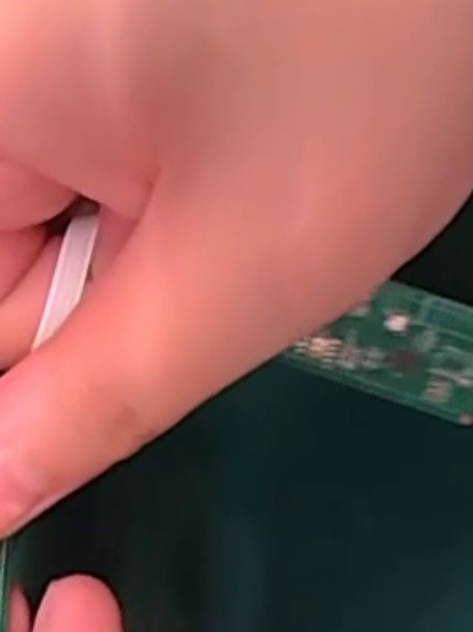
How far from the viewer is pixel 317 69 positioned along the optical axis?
10.7 centimetres

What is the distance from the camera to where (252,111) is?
105mm

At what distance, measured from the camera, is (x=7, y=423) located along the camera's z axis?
4.80 inches

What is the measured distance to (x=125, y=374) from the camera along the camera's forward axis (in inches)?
4.60

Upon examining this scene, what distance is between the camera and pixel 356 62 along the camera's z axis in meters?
0.11

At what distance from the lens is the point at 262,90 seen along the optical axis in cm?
10.5

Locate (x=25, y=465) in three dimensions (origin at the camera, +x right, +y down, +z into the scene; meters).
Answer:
(-0.026, 0.018, 0.122)

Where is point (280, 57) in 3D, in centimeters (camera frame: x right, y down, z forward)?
(0.5, -2.8, 10.5)

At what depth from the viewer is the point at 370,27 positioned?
0.358 feet

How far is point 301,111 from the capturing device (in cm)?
10.7

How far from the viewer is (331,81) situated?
0.355 feet

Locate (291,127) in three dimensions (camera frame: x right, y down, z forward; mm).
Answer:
(6, -21, 107)

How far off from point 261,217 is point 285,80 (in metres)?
0.01

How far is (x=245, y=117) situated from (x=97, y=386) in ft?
0.12
